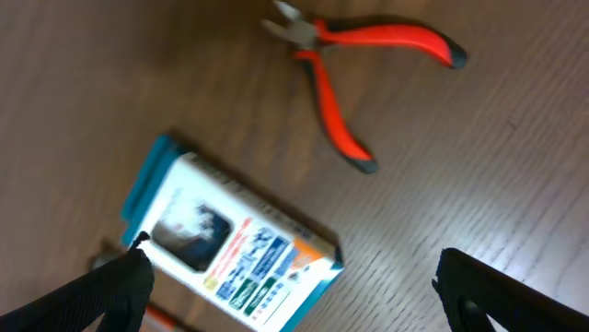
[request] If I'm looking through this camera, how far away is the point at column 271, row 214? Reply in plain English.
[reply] The camera sees the point at column 271, row 214 at a depth of 189 millimeters.
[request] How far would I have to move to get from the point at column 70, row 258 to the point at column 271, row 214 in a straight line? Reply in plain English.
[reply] The real-world distance between the point at column 70, row 258 and the point at column 271, row 214 is approximately 180 millimeters.
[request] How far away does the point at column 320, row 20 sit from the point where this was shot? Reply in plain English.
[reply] The camera depth at the point at column 320, row 20 is 162 millimeters.
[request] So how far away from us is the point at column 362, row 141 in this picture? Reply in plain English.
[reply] The point at column 362, row 141 is at a depth of 182 millimeters.
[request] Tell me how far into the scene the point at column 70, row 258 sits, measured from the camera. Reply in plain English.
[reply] The picture puts the point at column 70, row 258 at a depth of 240 millimeters.
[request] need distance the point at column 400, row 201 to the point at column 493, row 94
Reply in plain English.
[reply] Measured in 3D, the distance from the point at column 400, row 201 to the point at column 493, row 94 is 79 millimeters.
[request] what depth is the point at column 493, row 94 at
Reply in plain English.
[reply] The point at column 493, row 94 is at a depth of 165 millimeters.
